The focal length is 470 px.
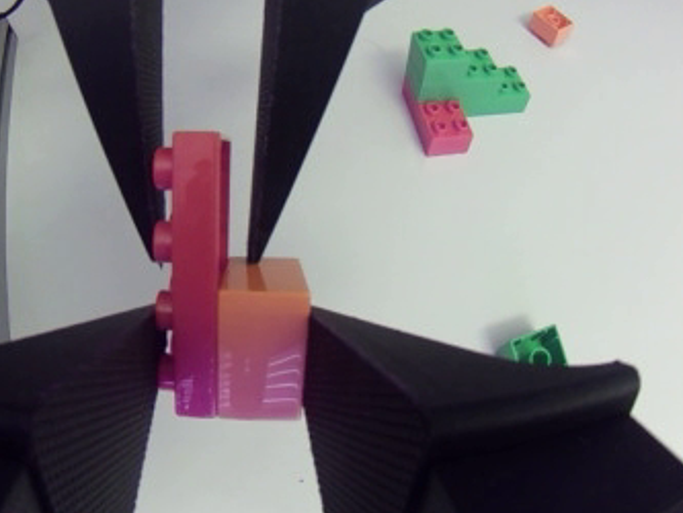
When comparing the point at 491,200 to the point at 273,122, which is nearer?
the point at 273,122

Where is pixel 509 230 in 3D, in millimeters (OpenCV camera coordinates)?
(110, -13, 289)

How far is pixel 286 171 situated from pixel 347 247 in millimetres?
176

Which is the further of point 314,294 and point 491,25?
point 491,25

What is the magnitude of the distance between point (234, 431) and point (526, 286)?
187mm

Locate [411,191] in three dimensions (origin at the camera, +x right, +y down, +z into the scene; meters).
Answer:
(0.045, -0.040, 0.297)

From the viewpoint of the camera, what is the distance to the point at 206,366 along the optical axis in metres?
0.10

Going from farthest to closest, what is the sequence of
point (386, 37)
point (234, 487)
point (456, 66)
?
point (386, 37)
point (456, 66)
point (234, 487)

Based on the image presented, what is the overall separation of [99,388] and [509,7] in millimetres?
475

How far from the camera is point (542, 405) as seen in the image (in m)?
0.05

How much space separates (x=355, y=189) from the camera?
0.29 m

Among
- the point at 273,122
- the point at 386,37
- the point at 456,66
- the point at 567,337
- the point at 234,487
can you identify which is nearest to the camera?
the point at 273,122

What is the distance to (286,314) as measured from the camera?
0.10m

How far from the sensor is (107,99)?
85mm

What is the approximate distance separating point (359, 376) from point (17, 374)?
0.05 meters

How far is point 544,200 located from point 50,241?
33.5 centimetres

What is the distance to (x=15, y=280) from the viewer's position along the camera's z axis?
251 mm

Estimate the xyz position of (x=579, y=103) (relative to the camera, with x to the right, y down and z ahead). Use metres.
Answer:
(0.207, -0.117, 0.344)

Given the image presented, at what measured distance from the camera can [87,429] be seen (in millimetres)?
53

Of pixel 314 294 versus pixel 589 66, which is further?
pixel 589 66

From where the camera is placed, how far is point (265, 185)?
0.343ft

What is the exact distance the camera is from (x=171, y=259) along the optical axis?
0.09 m

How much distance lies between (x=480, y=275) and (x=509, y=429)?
0.24 metres
